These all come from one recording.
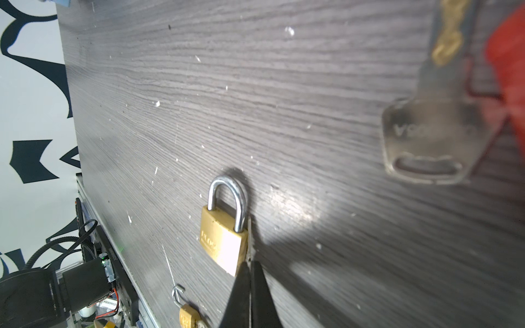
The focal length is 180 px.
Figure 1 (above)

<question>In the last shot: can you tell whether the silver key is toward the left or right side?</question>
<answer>right</answer>
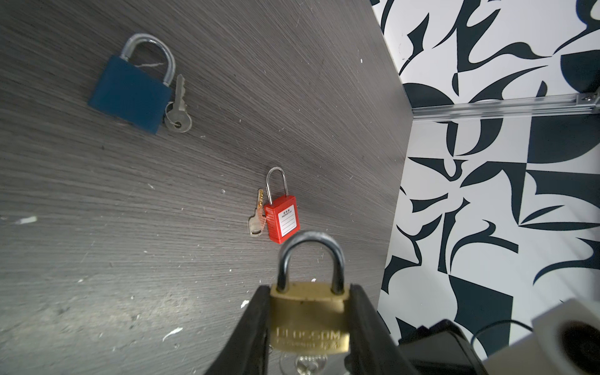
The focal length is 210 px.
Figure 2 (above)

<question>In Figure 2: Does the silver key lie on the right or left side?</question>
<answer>left</answer>
